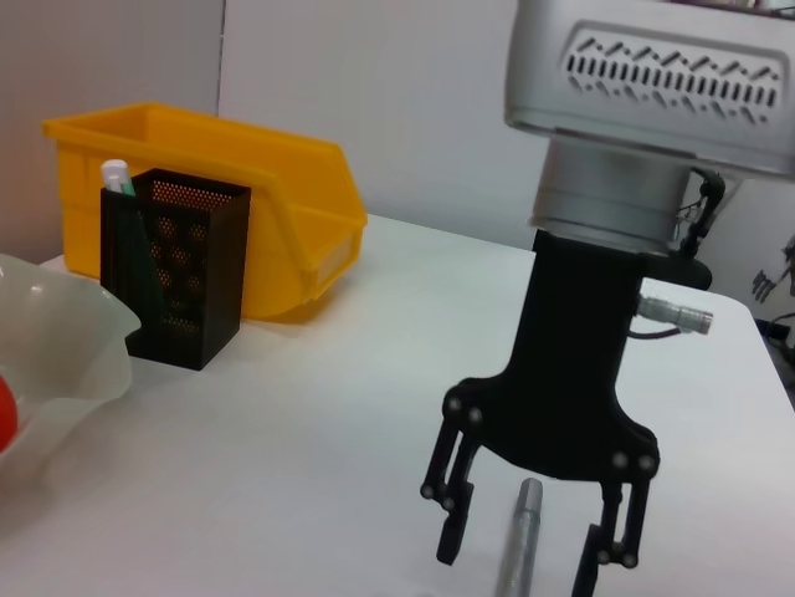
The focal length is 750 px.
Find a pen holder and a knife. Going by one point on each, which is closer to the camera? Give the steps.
Pen holder: pixel (175, 266), depth ≈ 47.0 cm
Knife: pixel (516, 552), depth ≈ 36.8 cm
Compare the depths: 36.8 < 47.0
Closer: knife
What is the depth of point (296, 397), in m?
0.484
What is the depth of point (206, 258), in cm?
46.4
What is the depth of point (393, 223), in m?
0.863
